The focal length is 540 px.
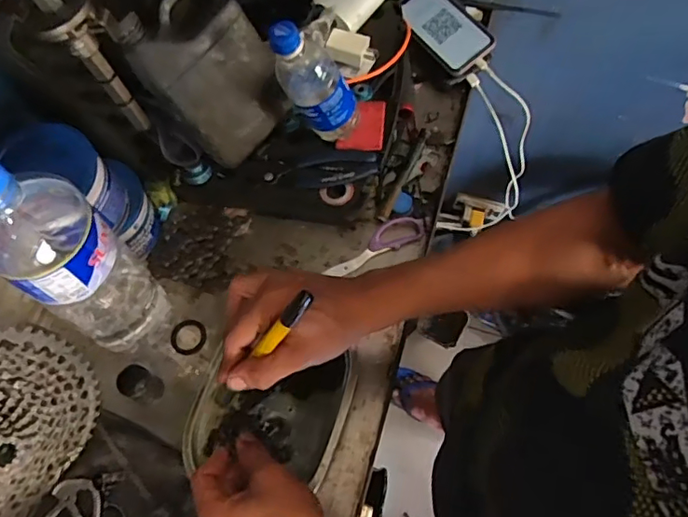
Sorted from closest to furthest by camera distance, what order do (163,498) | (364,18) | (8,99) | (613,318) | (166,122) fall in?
1. (613,318)
2. (8,99)
3. (163,498)
4. (166,122)
5. (364,18)

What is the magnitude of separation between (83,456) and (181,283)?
0.212m

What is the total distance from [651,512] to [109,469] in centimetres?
51.1

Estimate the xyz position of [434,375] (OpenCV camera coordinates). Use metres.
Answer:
(0.231, 0.296, 1.393)

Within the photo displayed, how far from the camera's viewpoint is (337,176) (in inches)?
25.40

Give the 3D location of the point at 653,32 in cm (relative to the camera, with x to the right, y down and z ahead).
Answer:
(46.0, -33.7, 79.8)

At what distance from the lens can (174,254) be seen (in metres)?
0.663

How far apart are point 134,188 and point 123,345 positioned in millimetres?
178

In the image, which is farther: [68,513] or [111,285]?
[111,285]

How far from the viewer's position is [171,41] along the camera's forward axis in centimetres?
55.0

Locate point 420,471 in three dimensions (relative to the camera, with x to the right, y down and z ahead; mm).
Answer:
(182, 503, 1305)

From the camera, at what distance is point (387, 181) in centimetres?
71.3

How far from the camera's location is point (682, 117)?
2.983ft

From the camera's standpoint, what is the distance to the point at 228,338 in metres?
0.458

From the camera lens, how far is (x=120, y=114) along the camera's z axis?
60.2 cm

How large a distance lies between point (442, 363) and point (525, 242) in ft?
3.234

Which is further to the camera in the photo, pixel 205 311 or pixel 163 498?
pixel 205 311

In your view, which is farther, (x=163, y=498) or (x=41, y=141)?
(x=163, y=498)

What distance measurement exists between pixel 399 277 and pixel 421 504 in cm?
100.1

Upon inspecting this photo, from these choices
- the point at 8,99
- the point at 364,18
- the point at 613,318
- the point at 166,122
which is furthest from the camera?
the point at 364,18

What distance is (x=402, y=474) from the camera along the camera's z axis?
1.302m

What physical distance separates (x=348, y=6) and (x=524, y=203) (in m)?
0.657

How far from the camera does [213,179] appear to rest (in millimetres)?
667
